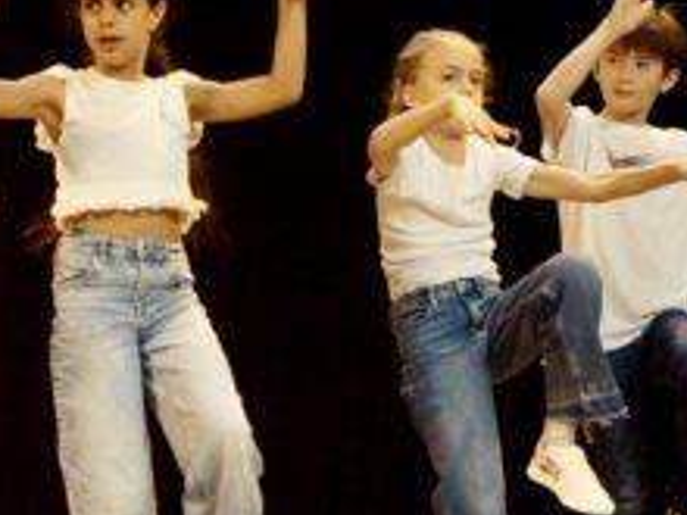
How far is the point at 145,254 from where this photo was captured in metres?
4.41

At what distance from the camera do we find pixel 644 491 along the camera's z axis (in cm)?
547

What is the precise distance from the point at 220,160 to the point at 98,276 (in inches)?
185

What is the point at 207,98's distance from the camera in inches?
180

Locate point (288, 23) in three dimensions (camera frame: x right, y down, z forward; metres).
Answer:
(-0.09, -0.39, 4.50)

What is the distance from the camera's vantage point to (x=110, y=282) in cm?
438

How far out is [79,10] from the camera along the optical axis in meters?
4.57

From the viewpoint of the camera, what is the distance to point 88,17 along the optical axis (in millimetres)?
4497

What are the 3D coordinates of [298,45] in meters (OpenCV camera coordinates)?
(-0.08, -0.35, 4.48)

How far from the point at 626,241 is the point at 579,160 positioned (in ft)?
0.62

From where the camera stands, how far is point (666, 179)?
510 cm

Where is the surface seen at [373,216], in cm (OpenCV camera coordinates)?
(10, -14, 939)

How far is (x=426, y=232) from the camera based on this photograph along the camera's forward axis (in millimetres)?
4898

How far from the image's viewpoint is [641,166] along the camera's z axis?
5.22 metres
